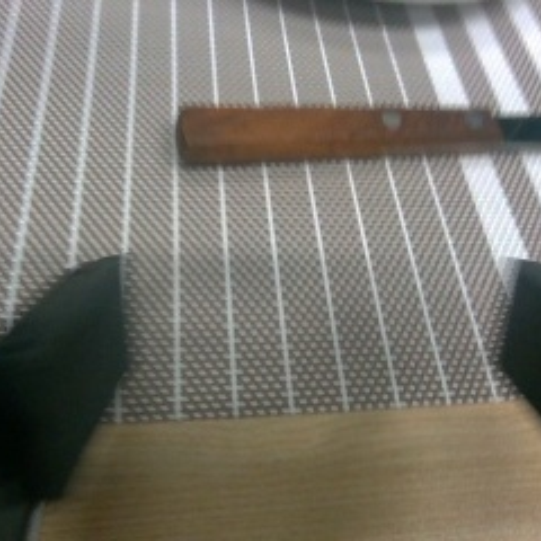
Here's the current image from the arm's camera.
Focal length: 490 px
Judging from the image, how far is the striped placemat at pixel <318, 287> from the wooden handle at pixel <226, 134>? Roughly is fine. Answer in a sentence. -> As the crow flies, the striped placemat at pixel <318, 287> to the wooden handle at pixel <226, 134> is 5 centimeters.
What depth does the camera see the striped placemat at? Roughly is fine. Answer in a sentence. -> As far as I can tell, the striped placemat is 13 centimeters from the camera.
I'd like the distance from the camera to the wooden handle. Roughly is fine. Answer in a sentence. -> From the viewpoint of this photo, the wooden handle is 13 centimeters away.
